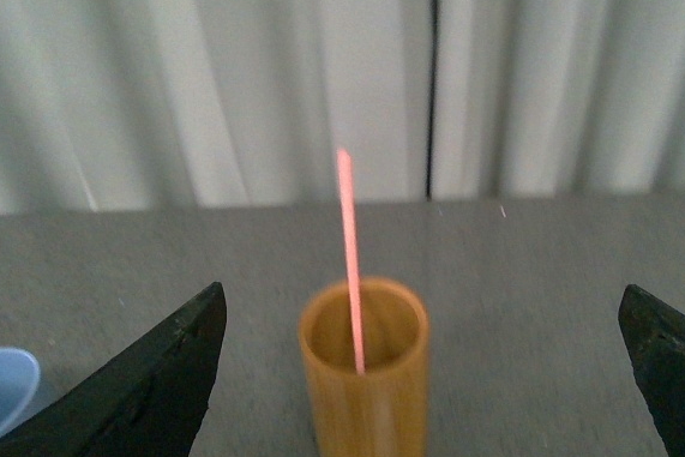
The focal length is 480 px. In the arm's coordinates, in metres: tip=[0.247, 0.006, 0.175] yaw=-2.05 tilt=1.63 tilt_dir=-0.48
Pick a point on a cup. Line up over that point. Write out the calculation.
Cup: at (370, 416)
Going straight down, the gripper lands: below the image
Gap right in the image ≈ -0.016 m
Gap up in the image ≈ 0.104 m
Image right, in the arm's axes = (cos(yaw), sin(yaw)) = (cos(-2.05), sin(-2.05)) = (-0.461, -0.887)
Image up, in the arm's axes = (-sin(yaw), cos(yaw)) = (0.887, -0.461)
Move = gap right * image right + gap up * image up = -0.016 * (-0.461, -0.887) + 0.104 * (0.887, -0.461) = (0.100, -0.034) m
Goal = tip + move = (0.247, 0.006) + (0.100, -0.034) = (0.347, -0.028) m
Distance to move = sqrt(0.100^2 + (-0.034)^2) = 0.106 m
Lined up before moving (within 0.02 m)? 0.106 >= 0.02, so no
